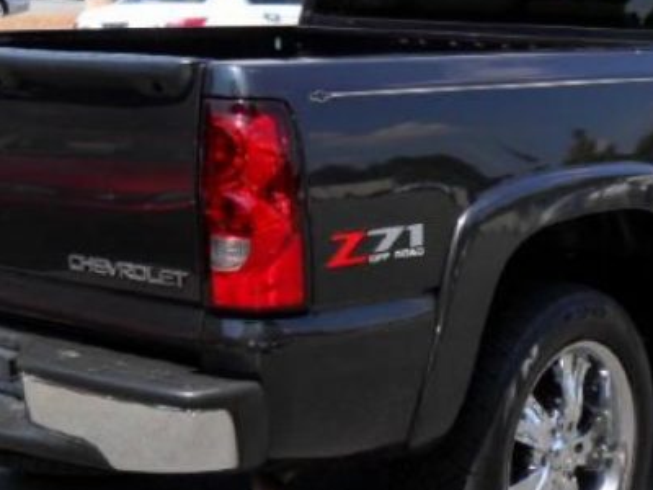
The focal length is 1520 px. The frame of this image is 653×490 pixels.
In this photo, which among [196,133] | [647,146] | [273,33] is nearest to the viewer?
[196,133]

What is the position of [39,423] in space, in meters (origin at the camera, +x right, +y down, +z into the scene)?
(-0.64, 0.40, 3.47)

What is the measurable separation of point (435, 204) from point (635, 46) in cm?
170

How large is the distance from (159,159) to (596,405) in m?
1.57

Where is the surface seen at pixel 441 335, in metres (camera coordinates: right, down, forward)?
(0.27, 0.21, 3.55)

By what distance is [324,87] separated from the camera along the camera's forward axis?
3309 millimetres

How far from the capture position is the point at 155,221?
3.34 m

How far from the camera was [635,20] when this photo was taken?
5026 millimetres

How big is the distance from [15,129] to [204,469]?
0.94m

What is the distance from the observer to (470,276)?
11.8ft

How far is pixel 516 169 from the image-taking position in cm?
373

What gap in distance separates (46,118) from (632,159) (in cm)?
159

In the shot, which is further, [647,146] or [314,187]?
[647,146]

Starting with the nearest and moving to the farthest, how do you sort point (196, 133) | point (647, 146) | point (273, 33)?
point (196, 133), point (647, 146), point (273, 33)

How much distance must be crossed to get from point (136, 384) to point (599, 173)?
1.38 metres

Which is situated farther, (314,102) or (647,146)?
(647,146)

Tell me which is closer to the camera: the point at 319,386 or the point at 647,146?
the point at 319,386

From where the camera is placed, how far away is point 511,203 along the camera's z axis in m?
3.67

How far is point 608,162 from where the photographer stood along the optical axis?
400 cm

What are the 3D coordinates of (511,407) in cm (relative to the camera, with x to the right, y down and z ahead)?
(46, 40, 377)

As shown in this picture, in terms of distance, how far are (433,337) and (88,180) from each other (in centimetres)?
86

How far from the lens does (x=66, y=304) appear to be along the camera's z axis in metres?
3.55

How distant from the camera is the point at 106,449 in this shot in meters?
3.33
